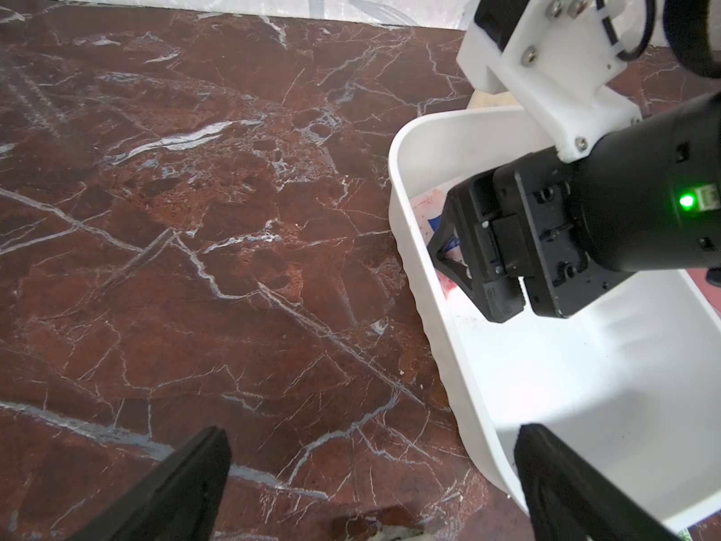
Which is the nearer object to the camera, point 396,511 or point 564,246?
point 564,246

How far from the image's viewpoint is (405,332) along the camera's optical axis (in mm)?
218

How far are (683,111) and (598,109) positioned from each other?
37 mm

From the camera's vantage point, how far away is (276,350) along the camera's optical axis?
20.5 centimetres

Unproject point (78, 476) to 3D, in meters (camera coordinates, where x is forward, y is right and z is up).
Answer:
(0.169, -0.151, -0.104)

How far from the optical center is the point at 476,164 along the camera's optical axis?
10.22 inches

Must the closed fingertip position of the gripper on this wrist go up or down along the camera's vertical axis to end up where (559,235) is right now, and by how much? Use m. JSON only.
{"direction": "up", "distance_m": 0.064}

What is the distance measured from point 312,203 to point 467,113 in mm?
137

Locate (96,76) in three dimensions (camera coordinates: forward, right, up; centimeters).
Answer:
(29.1, -24.6, 17.0)

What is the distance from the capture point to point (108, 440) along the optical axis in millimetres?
177

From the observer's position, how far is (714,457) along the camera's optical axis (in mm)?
156

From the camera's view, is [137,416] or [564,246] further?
[137,416]

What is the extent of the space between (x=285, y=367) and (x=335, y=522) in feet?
0.28

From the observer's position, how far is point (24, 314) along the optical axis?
0.20 meters

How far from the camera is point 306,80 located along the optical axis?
318 millimetres

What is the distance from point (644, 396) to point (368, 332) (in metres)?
0.20

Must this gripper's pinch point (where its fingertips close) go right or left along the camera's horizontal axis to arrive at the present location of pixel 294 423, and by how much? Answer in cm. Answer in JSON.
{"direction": "left", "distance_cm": 4.4}

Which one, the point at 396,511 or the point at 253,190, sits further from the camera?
the point at 253,190

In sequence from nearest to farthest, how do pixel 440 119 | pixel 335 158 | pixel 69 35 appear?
pixel 440 119 < pixel 335 158 < pixel 69 35

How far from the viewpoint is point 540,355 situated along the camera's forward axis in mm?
214

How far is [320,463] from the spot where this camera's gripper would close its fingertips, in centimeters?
10.6

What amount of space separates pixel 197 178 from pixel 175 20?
213 mm

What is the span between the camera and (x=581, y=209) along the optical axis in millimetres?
123

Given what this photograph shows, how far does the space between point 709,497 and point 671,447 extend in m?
0.05

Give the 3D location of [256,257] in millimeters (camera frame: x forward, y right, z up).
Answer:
(231, -78, 9)

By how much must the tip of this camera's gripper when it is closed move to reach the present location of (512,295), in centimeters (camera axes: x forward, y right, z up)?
(5.4, 7.3, 3.8)

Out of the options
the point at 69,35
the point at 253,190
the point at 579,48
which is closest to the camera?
the point at 579,48
